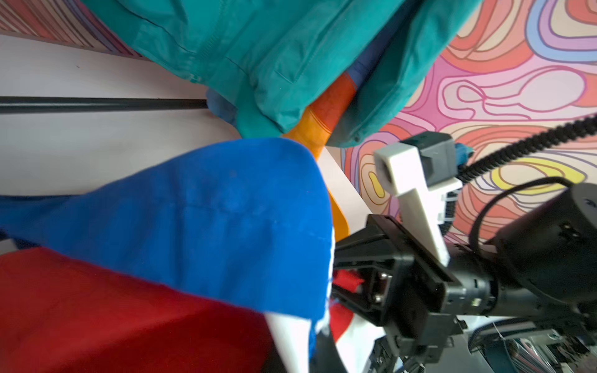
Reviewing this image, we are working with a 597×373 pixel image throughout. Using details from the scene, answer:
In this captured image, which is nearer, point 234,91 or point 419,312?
point 419,312

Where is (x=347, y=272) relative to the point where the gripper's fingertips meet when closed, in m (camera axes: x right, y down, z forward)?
(0.042, 0.023, 0.089)

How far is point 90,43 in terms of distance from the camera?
42.4 centimetres

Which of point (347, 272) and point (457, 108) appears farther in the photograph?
point (457, 108)

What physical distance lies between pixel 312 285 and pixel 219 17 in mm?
253

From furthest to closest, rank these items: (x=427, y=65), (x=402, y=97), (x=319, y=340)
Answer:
(x=402, y=97)
(x=427, y=65)
(x=319, y=340)

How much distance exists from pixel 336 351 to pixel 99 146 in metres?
0.422

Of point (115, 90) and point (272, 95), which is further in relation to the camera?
point (115, 90)

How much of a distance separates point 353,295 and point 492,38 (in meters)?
0.665

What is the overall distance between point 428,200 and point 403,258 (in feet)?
0.144

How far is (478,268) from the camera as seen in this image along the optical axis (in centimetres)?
16.8

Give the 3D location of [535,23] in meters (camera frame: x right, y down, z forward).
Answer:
(0.511, -0.325, 0.451)

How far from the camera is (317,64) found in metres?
0.191

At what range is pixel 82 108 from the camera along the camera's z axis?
317mm

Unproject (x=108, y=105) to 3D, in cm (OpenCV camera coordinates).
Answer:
(-31.4, -12.1, 34.2)

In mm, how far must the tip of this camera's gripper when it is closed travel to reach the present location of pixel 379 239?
106

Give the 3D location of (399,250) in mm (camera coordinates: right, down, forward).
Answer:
(76, 47, 160)

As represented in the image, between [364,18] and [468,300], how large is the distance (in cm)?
22.8

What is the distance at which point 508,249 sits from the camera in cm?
16.1

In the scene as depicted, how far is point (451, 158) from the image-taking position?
0.143m

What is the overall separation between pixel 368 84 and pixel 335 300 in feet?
0.682

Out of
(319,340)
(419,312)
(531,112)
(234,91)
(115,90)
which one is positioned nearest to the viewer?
(319,340)

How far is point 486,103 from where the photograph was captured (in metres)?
0.519

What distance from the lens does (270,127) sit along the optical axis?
23.2 cm

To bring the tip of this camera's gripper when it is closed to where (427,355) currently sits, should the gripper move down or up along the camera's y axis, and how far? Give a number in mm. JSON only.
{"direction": "down", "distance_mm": 66}

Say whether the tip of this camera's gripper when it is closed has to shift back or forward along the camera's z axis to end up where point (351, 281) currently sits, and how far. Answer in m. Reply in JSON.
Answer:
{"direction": "forward", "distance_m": 0.086}

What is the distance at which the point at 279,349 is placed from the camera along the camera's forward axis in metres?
0.061
